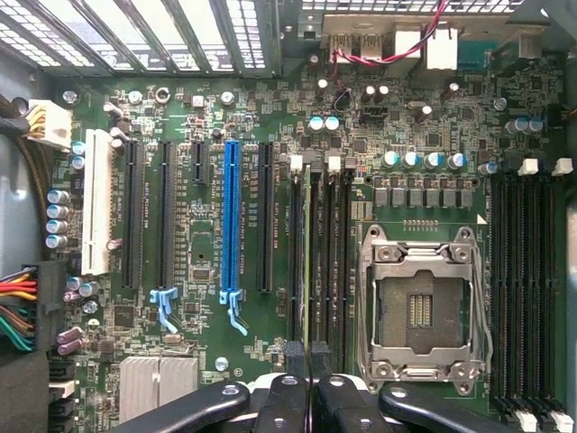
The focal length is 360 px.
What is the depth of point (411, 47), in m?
0.19
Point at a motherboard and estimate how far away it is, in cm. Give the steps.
Position in the image: (365, 212)
Endpoints: (52, 254), (563, 232)
Apparent span = sqrt((563 - 52)^2 + (254 - 232)^2) = 511 px
Actual span: about 31.9 cm
Distance = focal length * actual span / apparent span = 360 * 31.9 / 511 = 22.5 cm
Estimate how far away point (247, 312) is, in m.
0.22
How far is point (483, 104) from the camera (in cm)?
22.2
